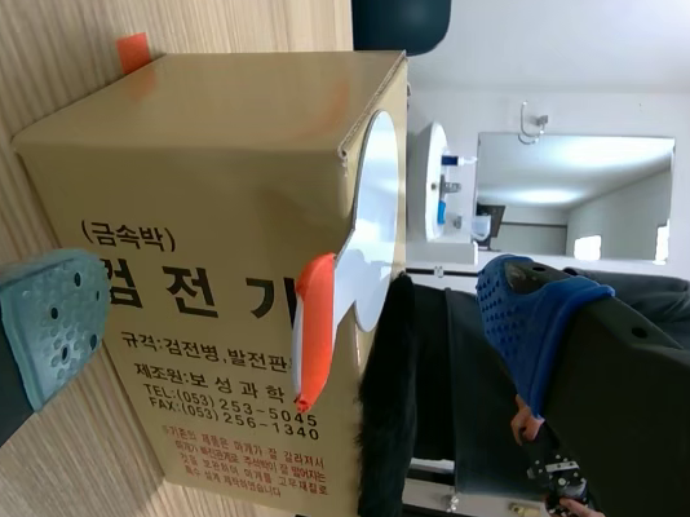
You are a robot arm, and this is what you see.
Which is closer to where the photo was taken from, the orange handle at pixel (313, 330) or pixel (336, 42)?
=> The orange handle at pixel (313, 330)
In terms of distance from the camera, does pixel (39, 210) exceed pixel (437, 374)? Answer yes or no.
=> No
Which one's nearer, pixel (275, 145) or pixel (5, 238)?
=> Pixel (275, 145)
Along the viewing direction, how far away is pixel (352, 363)?
=> 16.2 cm
I'd like to know the distance between the orange handle at pixel (313, 330) and pixel (275, 145).
=> 5.1 cm
Depth to pixel (251, 387), please.
=> 18.4 cm
Any idea how far pixel (5, 238) is from pixel (352, 363)?
=> 11.3 cm
